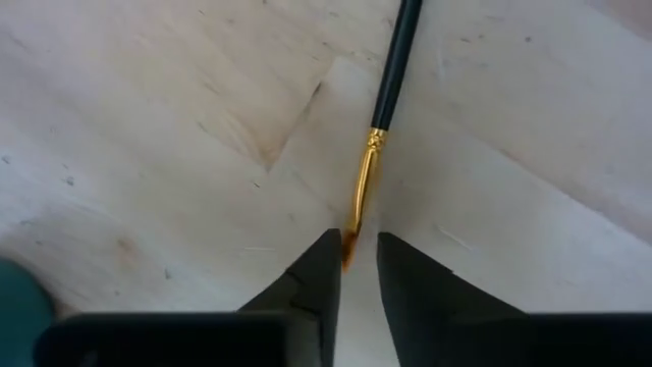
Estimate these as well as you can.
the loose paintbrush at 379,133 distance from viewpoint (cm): 9
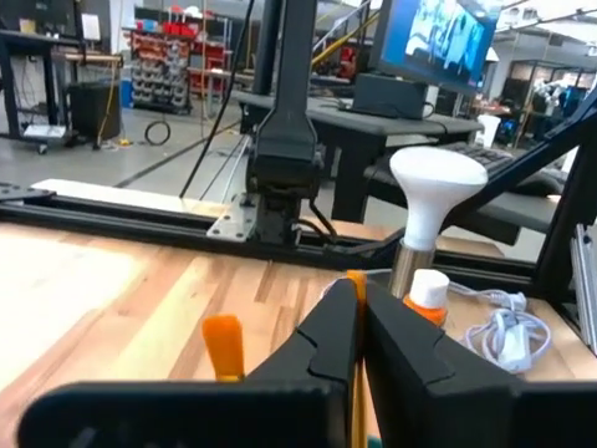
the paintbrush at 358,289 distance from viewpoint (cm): 10
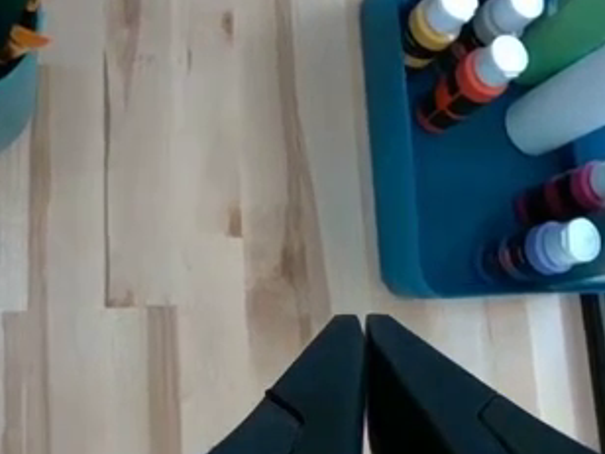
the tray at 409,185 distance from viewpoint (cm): 40
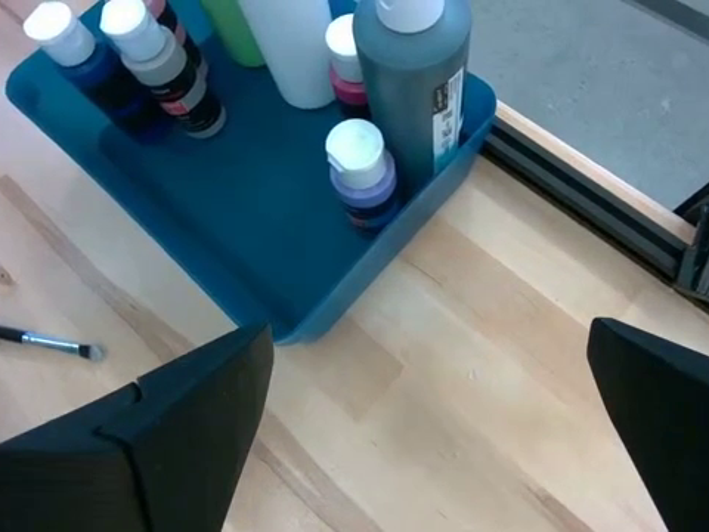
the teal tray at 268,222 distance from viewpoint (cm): 33
